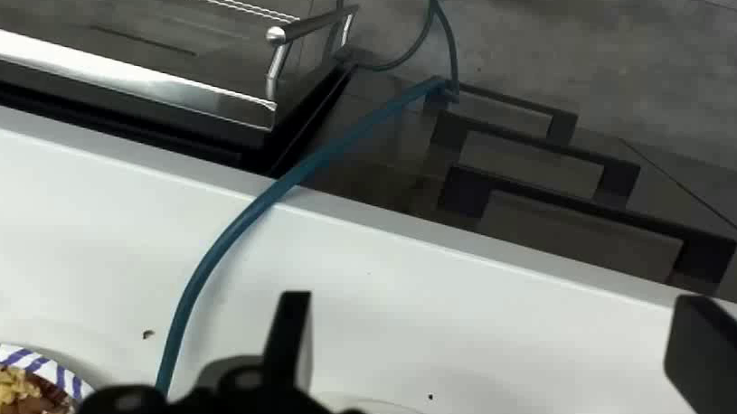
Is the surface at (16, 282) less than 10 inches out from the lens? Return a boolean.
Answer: false
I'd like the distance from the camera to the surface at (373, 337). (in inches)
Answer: 15.2
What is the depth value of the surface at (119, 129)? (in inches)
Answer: 15.8
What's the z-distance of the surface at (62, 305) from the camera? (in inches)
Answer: 15.4
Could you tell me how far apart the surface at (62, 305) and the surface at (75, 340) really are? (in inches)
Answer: 0.9
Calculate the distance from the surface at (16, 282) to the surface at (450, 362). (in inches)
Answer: 10.3
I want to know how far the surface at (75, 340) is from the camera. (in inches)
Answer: 15.7
